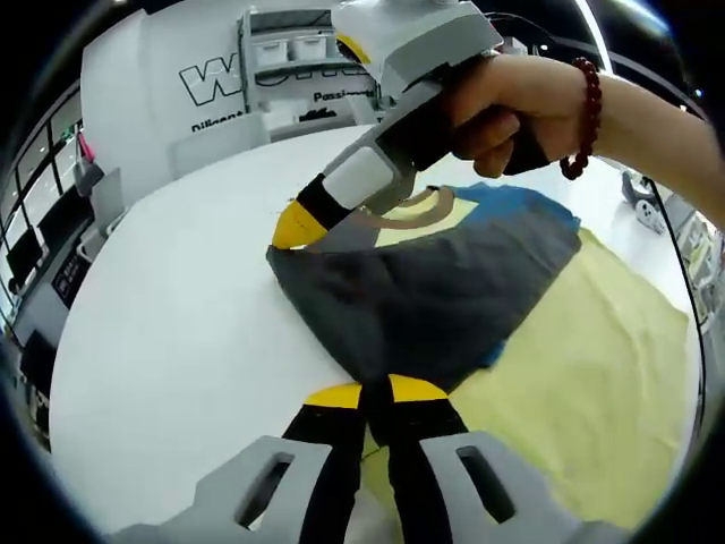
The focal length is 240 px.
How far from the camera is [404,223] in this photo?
23.5cm

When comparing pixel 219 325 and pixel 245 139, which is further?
pixel 245 139

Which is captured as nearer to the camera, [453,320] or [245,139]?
[453,320]

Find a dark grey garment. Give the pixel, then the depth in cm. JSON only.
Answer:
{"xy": [431, 294], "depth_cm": 15.4}

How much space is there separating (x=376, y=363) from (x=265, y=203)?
282mm

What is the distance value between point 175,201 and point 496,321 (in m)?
0.629

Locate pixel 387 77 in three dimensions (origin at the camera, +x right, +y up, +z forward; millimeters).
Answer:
(10, 99, 92)

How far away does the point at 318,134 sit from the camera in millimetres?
752

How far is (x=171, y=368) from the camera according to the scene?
0.122 meters

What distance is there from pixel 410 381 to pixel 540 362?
94 millimetres

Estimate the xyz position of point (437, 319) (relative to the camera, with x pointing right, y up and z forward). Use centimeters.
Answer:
(4.2, -2.8, 13.9)

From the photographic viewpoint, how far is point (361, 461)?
0.288 feet

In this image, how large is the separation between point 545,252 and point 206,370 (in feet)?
0.994

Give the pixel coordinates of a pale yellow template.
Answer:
(589,385)

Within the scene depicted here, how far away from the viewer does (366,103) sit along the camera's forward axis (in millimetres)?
1679

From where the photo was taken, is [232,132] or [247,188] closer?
[247,188]

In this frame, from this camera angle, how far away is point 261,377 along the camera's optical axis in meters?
0.125

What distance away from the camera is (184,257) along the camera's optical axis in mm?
226

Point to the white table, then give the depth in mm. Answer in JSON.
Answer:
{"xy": [170, 317], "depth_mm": 159}

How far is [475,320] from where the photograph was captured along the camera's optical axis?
0.464 ft
